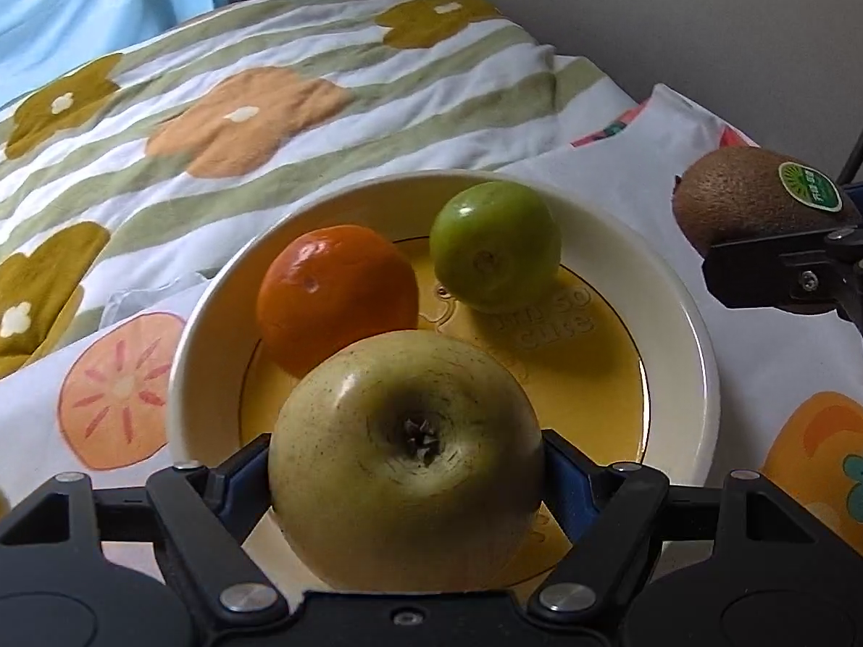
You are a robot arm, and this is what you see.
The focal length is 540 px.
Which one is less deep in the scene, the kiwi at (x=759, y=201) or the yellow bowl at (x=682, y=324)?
The kiwi

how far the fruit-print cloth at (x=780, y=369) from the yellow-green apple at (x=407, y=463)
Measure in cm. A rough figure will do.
20 cm

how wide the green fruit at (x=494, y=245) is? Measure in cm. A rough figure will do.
5 cm

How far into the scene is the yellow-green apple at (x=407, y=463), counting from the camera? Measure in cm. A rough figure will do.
11 cm

